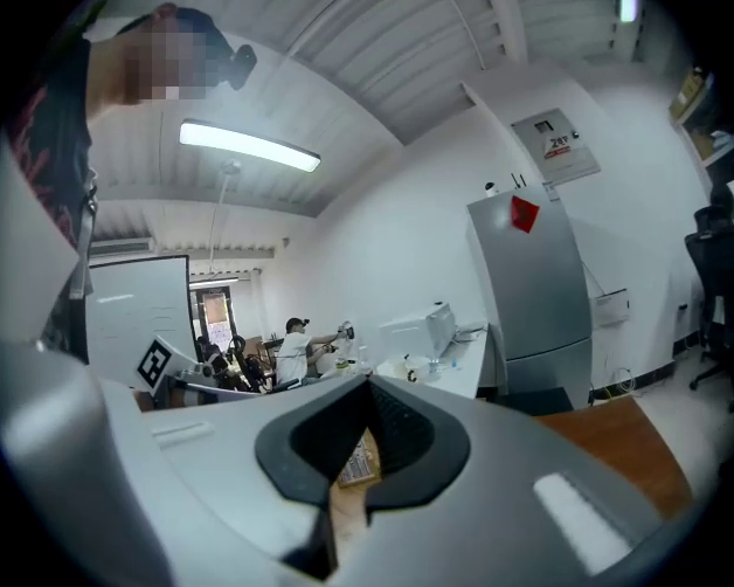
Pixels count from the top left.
The estimated depth of pixel (322, 188) from the camera is 2.3 meters.
Of pixel (422, 204) and pixel (479, 254), the lower depth value goes to pixel (479, 254).
The photo places pixel (420, 131) at a depth of 1.5 meters.
For pixel (324, 184) versus pixel (411, 170), closer to the camera is pixel (411, 170).
Pixel (344, 278) lies at roughly 2.4 meters from the camera.
Pixel (411, 170) and pixel (344, 278) sit about 1.6 meters from each other.
